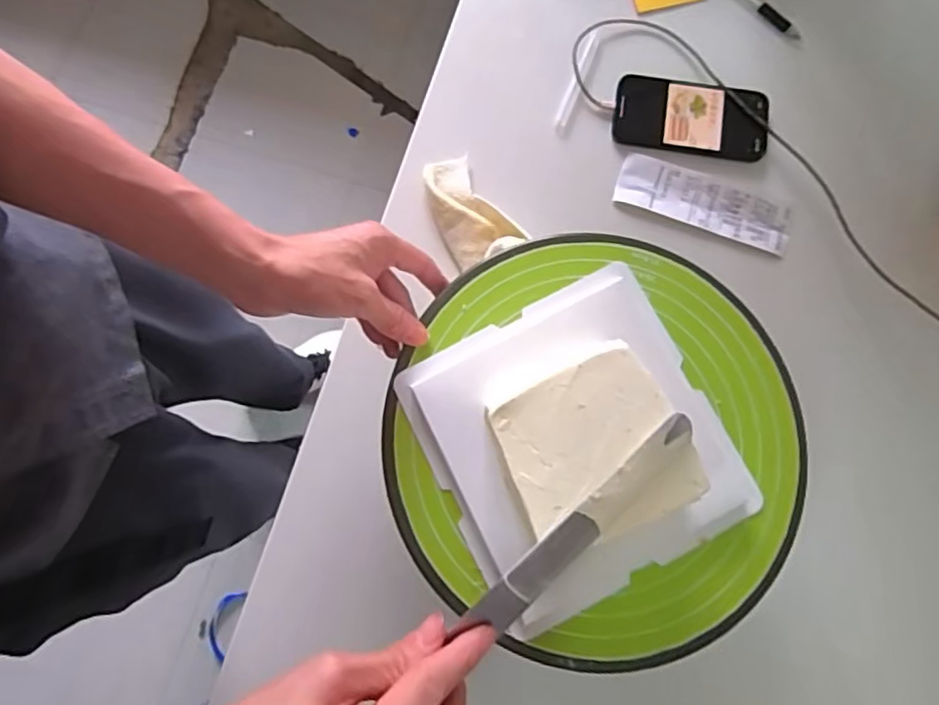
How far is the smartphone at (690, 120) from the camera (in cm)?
61.9
